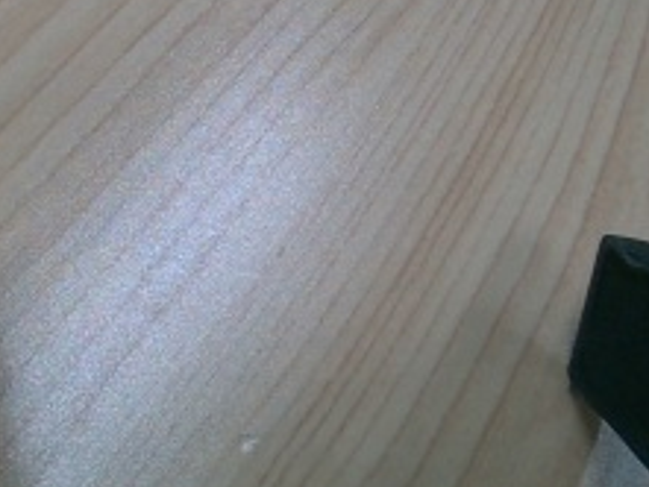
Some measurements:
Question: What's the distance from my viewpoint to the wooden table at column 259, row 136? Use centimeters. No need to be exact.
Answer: 11

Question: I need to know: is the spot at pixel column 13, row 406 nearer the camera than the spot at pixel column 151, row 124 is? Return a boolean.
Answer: true

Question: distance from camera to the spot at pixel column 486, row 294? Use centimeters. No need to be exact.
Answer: 11

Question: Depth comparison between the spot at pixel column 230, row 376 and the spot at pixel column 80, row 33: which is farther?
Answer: spot at pixel column 80, row 33

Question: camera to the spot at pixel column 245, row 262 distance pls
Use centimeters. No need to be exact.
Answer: 10

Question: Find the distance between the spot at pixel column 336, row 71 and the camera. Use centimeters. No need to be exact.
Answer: 12

